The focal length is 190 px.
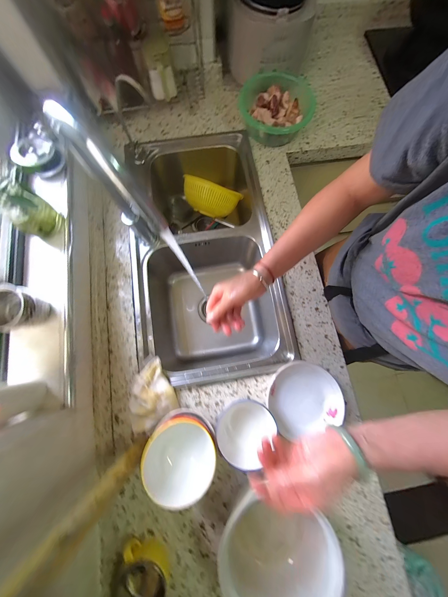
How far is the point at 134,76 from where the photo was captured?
1.842 feet

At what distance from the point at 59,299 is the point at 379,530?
847 mm

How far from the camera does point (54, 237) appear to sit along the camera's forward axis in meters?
0.424

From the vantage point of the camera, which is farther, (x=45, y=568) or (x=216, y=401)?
(x=216, y=401)

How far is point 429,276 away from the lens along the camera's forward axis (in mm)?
203

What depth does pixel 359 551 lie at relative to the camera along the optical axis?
1.328ft

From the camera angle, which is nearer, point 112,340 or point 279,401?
point 279,401

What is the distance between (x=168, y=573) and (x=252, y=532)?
18.6cm

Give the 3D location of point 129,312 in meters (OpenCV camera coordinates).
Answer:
(-0.248, 0.036, 0.507)

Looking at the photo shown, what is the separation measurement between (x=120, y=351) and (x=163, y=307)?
22.0 centimetres

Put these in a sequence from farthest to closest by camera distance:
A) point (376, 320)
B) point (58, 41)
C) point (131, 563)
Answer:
point (58, 41)
point (131, 563)
point (376, 320)

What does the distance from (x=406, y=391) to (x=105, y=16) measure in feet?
4.452

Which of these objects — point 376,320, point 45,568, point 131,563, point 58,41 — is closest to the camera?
point 45,568

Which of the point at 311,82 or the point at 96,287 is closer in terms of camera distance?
the point at 96,287

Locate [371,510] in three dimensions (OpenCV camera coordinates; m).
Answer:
(0.322, 0.464, 0.421)

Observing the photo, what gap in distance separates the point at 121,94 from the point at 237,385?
0.913 meters

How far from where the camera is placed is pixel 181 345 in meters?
0.663

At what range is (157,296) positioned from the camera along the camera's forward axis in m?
0.668

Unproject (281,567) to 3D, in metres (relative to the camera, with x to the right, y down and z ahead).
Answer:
(0.115, 0.536, 0.384)

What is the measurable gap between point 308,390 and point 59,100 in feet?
3.305

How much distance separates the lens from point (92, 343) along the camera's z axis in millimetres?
440

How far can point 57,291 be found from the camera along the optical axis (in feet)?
1.373

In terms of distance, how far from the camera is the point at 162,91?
1.855ft
